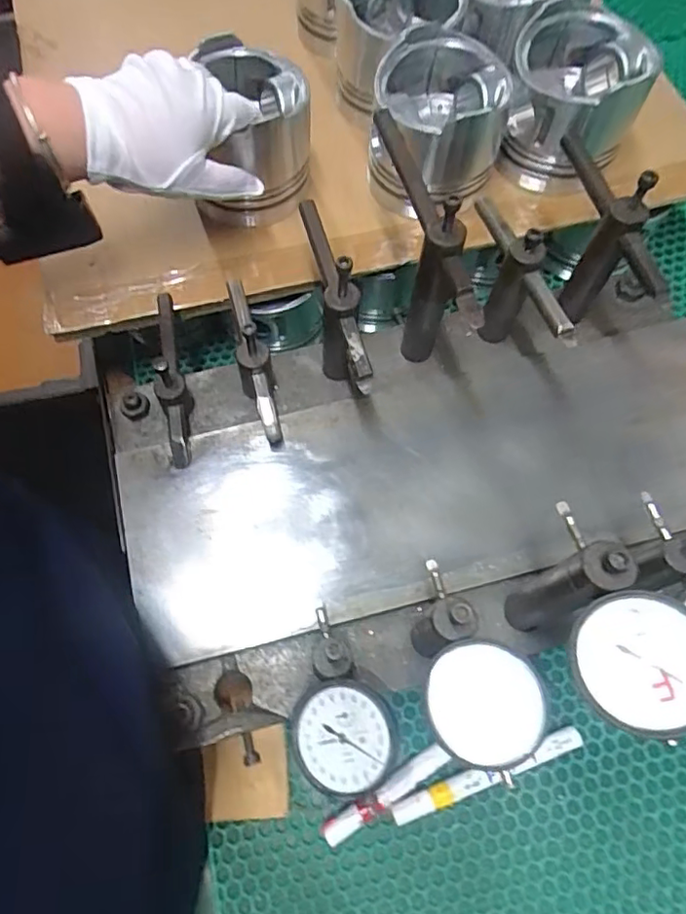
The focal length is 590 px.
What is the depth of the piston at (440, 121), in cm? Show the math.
Edge pixels: (413, 28), (413, 218)
Actual size across the view: about 16.1 cm
Size in pixels = 218 - 28 = 190 px
Distance = focal length * actual size / size in pixels = 590 * 16.1 / 190 = 50.0 cm
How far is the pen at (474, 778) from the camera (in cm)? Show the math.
Edge pixels: (392, 818), (582, 737)
Actual size across the view: about 15.0 cm
Size in pixels = sqrt((582 - 392)^2 + (818 - 737)^2) = 207 px
Distance = focal length * actual size / size in pixels = 590 * 15.0 / 207 = 42.8 cm
